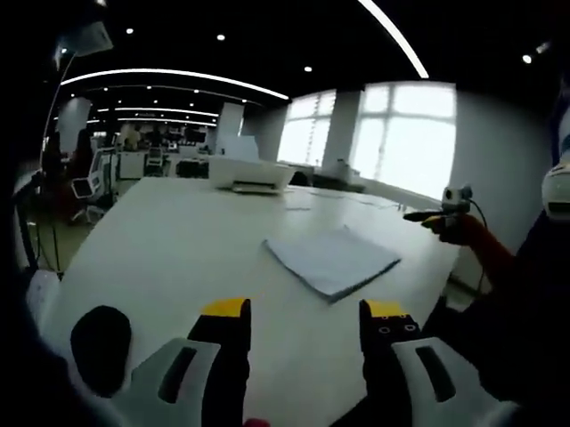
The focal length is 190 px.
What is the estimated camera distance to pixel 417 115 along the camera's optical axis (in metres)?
2.182

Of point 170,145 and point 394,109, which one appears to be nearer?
point 394,109

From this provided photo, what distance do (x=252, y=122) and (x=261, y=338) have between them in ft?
24.622

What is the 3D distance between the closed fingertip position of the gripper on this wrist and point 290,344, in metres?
0.091

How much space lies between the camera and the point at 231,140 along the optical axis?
103.9cm

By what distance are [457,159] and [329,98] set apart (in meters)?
2.930

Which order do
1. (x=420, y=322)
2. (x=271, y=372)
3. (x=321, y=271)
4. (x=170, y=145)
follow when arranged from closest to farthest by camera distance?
1. (x=271, y=372)
2. (x=420, y=322)
3. (x=321, y=271)
4. (x=170, y=145)

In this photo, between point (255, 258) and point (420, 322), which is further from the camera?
point (255, 258)

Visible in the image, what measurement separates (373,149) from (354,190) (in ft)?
2.606

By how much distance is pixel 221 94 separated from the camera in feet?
14.192

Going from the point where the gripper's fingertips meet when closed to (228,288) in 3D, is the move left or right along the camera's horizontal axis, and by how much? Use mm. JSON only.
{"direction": "left", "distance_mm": 95}

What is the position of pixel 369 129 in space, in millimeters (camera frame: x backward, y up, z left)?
(-2880, 1465, -1169)

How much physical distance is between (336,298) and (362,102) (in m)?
3.620

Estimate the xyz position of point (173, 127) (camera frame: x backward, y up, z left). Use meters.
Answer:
(-5.004, 3.073, 4.582)

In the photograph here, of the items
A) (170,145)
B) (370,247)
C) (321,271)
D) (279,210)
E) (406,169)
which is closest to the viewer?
(321,271)

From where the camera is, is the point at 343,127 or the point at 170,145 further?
the point at 170,145

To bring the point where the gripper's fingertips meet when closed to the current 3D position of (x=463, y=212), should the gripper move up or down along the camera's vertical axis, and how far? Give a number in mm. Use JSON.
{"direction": "up", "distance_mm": 55}

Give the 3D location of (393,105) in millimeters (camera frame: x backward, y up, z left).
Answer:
(-2479, 1808, -1524)

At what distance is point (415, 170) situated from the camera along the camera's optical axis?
2308 mm

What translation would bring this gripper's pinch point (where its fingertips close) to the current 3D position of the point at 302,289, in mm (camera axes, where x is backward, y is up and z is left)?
(-135, -60, -3)

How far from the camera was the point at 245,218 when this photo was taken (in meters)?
0.515

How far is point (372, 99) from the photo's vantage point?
276.2 cm

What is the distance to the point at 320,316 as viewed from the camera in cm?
21.0

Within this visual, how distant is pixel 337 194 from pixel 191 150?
3.218 meters

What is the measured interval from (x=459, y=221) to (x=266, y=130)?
6.114 meters

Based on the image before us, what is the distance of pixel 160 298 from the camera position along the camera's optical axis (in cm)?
16.1

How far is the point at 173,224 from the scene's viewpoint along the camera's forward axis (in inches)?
14.08
